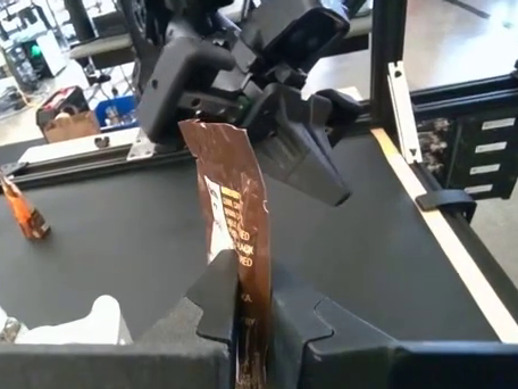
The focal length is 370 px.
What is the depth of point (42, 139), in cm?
320.9
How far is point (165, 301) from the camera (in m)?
0.427
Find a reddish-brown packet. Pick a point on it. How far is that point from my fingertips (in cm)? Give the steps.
Where the fingertips would meet: at (241, 273), depth ≈ 11.0 cm
Reddish-brown packet: at (233, 200), depth ≈ 9.2 cm
Forward = object depth - fingertip depth = 9.2 - 11.0 = -1.8 cm
Right of the fingertips ≈ -0.4 cm
Down from the fingertips ≈ -2.1 cm
Total distance = √(forward² + right² + down²) = √((-1.8)² + (-0.4)² + (-2.1)²) = 2.8 cm
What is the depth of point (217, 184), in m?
0.098
